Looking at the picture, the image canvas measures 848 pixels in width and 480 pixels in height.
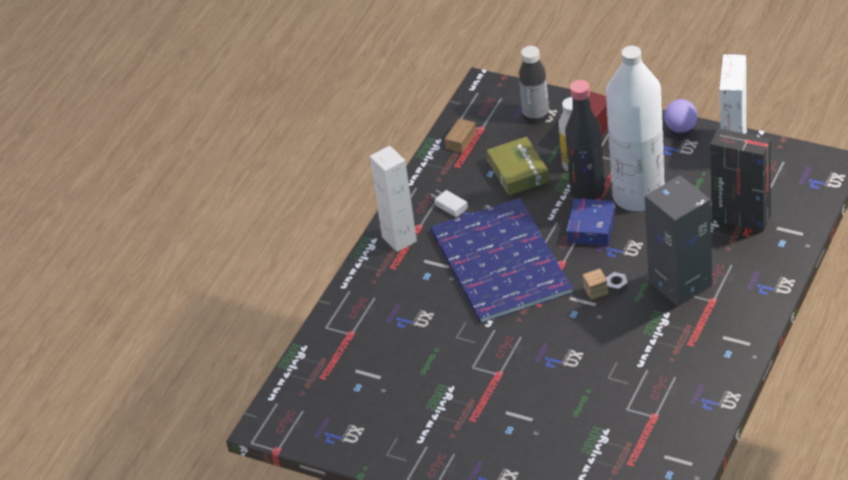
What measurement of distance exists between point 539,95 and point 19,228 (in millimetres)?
1594

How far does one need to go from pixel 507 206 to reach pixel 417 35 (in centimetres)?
165.4

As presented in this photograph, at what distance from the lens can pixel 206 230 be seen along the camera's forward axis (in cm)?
518.9

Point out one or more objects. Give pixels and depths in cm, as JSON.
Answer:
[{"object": "bottle", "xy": [634, 131], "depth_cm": 385.7}]

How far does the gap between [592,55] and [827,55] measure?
53.5 cm

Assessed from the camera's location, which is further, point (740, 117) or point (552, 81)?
point (552, 81)

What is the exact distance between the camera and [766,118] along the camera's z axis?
5.266 meters

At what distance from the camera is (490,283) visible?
3.879m

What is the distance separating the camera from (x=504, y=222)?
3.979 metres

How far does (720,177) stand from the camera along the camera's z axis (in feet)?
12.697

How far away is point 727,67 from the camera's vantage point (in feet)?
12.978

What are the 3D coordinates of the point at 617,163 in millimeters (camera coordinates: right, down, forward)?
(320, -127, 3926)

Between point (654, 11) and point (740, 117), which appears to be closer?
point (740, 117)

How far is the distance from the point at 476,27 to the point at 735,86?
1.739 meters

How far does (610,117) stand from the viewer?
387.0 centimetres

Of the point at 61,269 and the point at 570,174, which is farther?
the point at 61,269

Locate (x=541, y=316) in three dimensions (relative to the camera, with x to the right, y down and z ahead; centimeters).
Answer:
(19.0, 12.4, 383.0)

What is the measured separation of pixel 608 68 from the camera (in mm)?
5442
